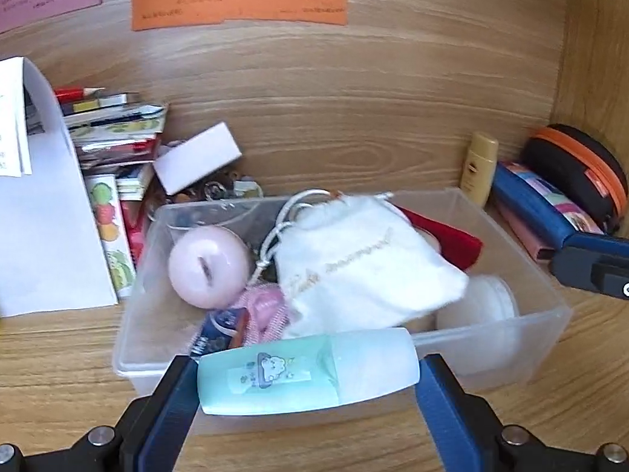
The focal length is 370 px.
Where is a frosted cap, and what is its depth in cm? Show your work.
Position in the image: (377, 364)
Endpoints: (370, 329), (381, 396)
Span in pixels = √((381 - 370)² + (396 - 329)²) = 68 px
Actual span ≈ 2.2 cm
Distance from the camera = focal length · actual span / span in pixels = 370 · 2.2 / 68 = 12.0 cm
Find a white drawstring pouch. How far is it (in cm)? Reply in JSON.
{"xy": [371, 268], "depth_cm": 19.4}
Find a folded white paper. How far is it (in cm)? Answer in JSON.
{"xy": [26, 238], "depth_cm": 23.4}
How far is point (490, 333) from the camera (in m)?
0.18
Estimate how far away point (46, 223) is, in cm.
23.3
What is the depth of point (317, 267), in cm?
20.2
